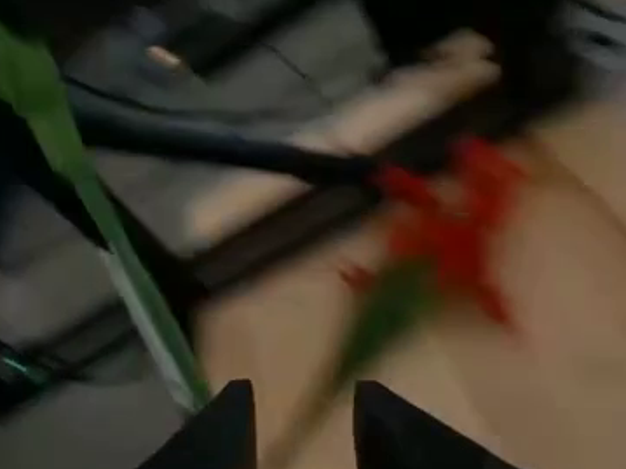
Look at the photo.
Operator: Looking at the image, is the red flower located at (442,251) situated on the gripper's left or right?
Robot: right
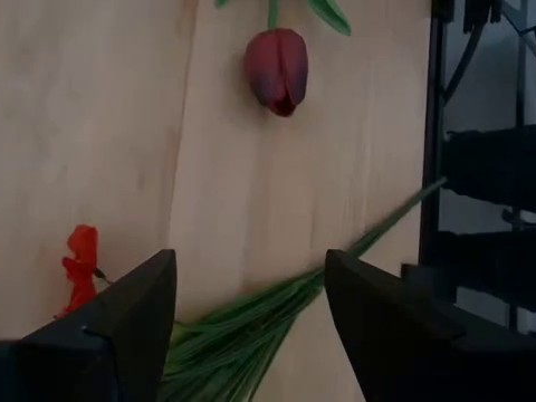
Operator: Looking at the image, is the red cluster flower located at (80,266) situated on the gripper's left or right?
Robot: left
